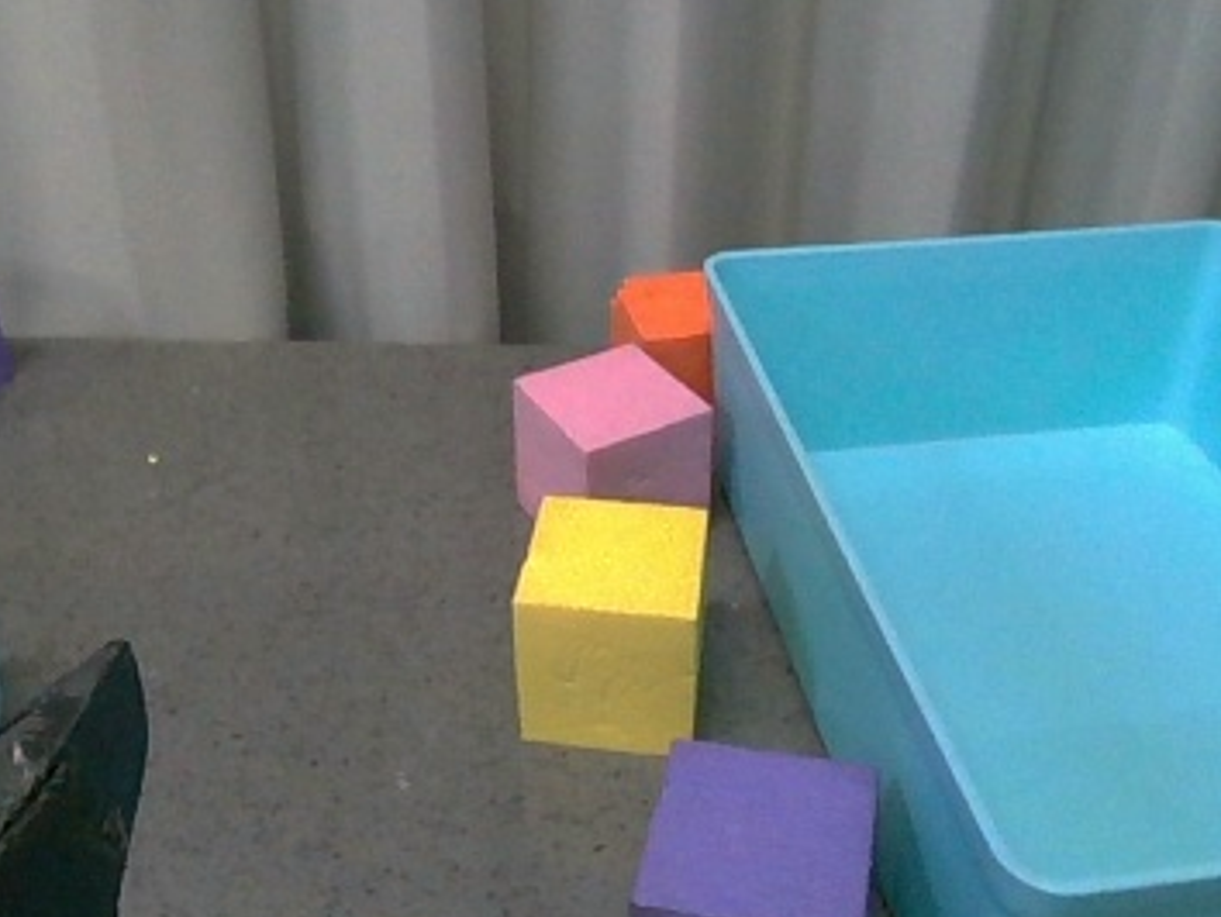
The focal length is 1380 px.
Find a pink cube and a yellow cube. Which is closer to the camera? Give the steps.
Pink cube: at (608, 425), depth ~ 52.7 cm
Yellow cube: at (608, 605), depth ~ 42.9 cm
Compare the depths: 42.9 < 52.7
Answer: yellow cube
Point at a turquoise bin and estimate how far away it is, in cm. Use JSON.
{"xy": [1060, 477], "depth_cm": 60.3}
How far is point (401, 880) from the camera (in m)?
0.420
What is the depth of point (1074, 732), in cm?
47.1
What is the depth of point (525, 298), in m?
0.758
